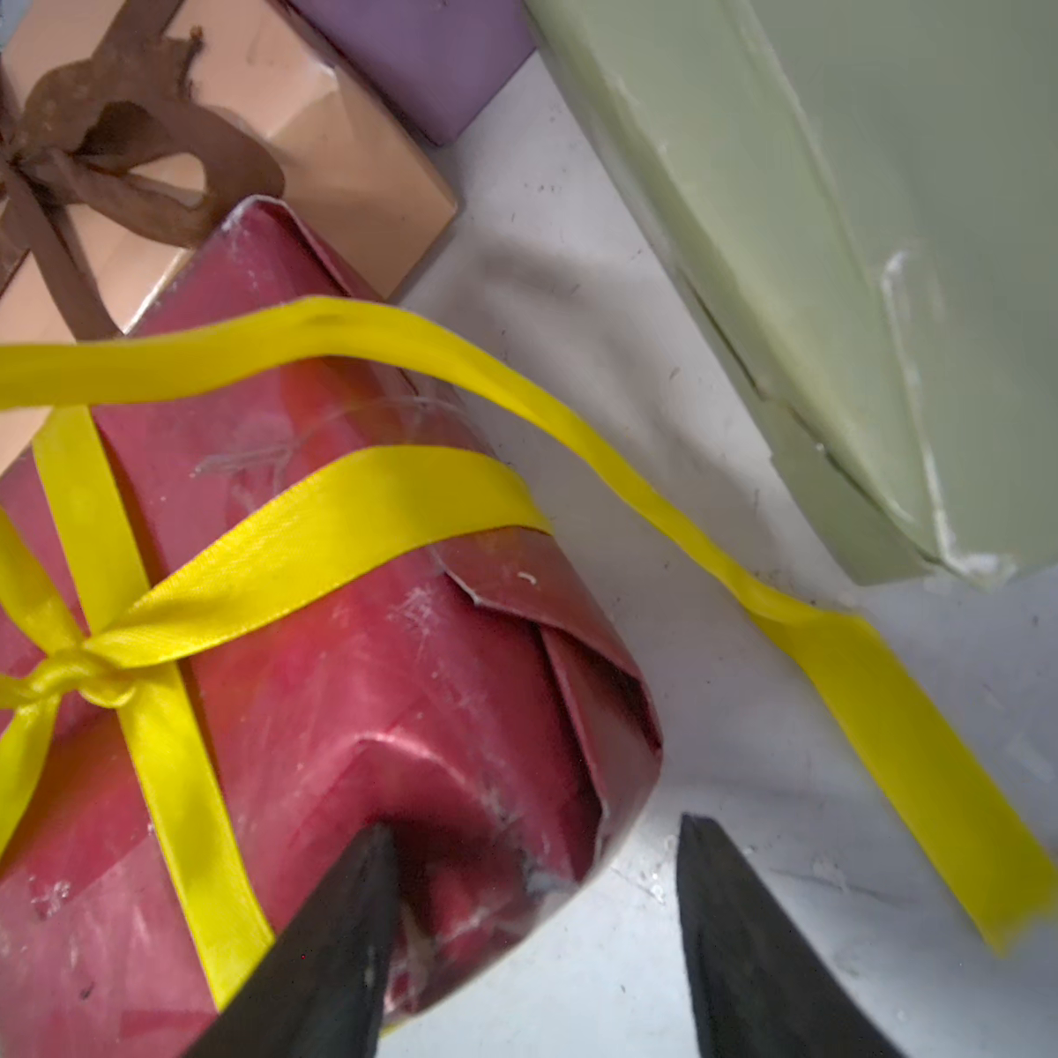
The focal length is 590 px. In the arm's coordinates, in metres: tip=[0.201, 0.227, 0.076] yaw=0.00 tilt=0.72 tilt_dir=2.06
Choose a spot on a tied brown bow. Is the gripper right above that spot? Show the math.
Tied brown bow: pixel (61, 146)
Going straight down, the gripper lands at: (534, 856)
Error right in the picture ≈ -0.129 m
Error up in the picture ≈ 0.148 m
Picture right, in the arm's axes = (cos(yaw), sin(yaw)) = (cos(0.00), sin(0.00)) = (1.000, 0.000)
Picture up, in the arm's axes = (-sin(yaw), cos(yaw)) = (0.000, 1.000)
Move = error right × picture right + error up × picture up = -0.129 × (1.000, 0.000) + 0.148 × (0.000, 1.000) = (-0.129, 0.148) m
New position = tip + move = (0.201, 0.227) + (-0.129, 0.148) = (0.072, 0.375) m
Length of the move = √((-0.129)² + 0.148²) = 0.196 m
Lined up (within 0.02 m)? 0.196 ≥ 0.02, so no
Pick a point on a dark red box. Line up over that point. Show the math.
Dark red box: pixel (429, 677)
Going straight down, the gripper lands at: (534, 856)
Error right in the picture ≈ -0.012 m
Error up in the picture ≈ 0.026 m
Picture right, in the arm's axes = (cos(yaw), sin(yaw)) = (cos(0.00), sin(0.00)) = (1.000, 0.000)
Picture up, in the arm's axes = (-sin(yaw), cos(yaw)) = (0.000, 1.000)
Move = error right × picture right + error up × picture up = -0.012 × (1.000, 0.000) + 0.026 × (0.000, 1.000) = (-0.012, 0.026) m
New position = tip + move = (0.201, 0.227) + (-0.012, 0.026) = (0.189, 0.253) m
Length of the move = √((-0.012)² + 0.026²) = 0.029 m
Lined up already (within 0.02 m)? 0.029 ≥ 0.02, so no
